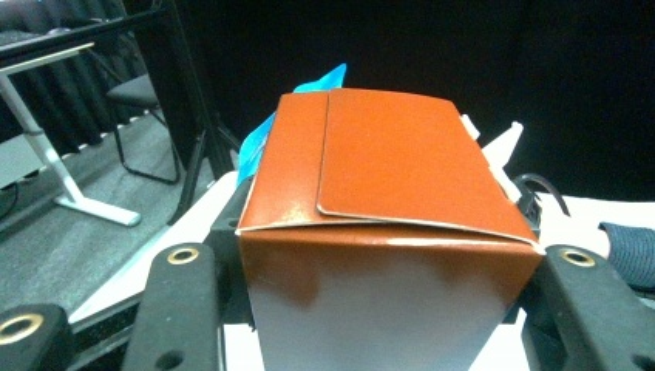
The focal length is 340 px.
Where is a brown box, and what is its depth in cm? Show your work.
Location: (391, 255)
Edge pixels: (238, 230), (529, 230)
Span in pixels = 529 - 238 = 291 px
Real span ~ 5.8 cm
Depth = focal length * real span / span in pixels = 340 * 5.8 / 291 = 6.8 cm
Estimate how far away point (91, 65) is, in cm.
196.9
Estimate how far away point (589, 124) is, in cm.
102.9
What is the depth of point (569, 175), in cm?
114.1
